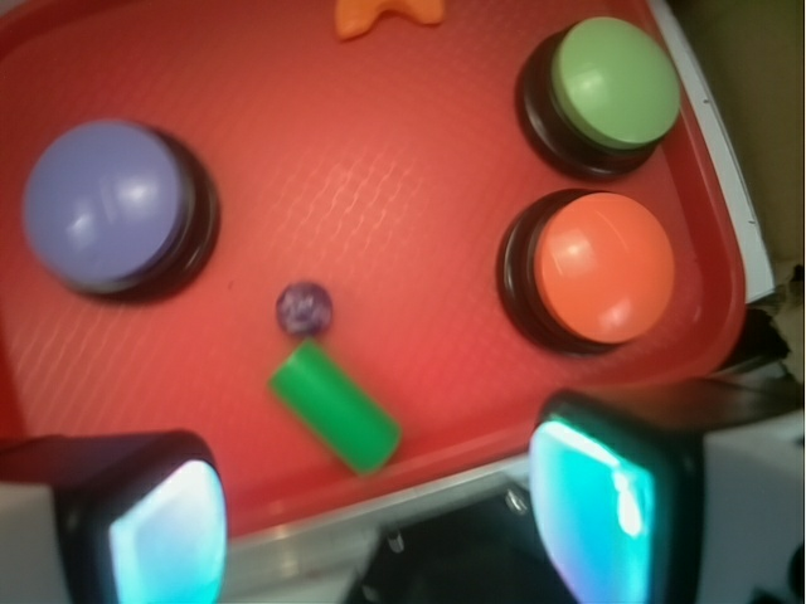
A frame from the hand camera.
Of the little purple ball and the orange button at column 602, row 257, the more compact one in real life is the little purple ball.
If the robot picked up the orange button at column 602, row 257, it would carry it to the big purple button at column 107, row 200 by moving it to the left in the frame.
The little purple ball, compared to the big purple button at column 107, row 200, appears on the right side in the image.
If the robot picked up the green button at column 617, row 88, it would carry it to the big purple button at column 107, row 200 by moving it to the left in the frame.
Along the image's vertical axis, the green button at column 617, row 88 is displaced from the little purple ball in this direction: up.
